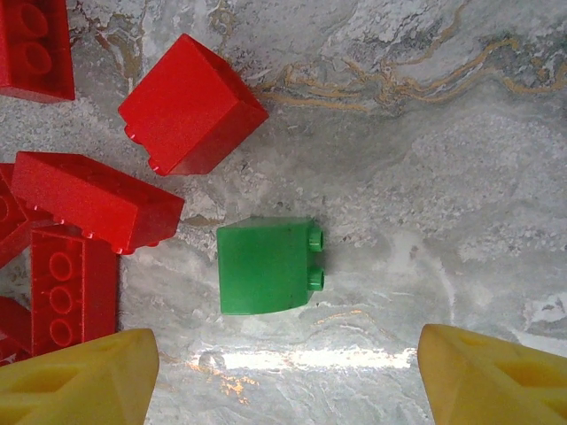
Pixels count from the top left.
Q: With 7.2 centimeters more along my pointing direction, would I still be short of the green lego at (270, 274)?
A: No.
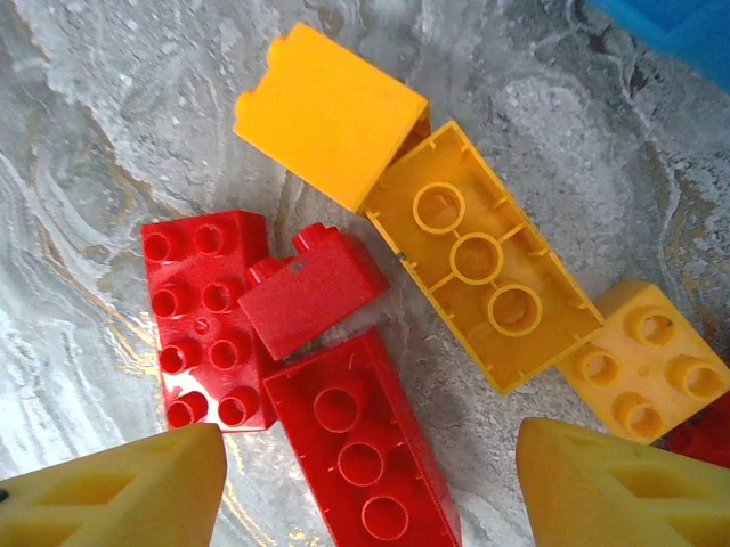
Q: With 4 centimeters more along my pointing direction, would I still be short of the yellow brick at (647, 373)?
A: No.
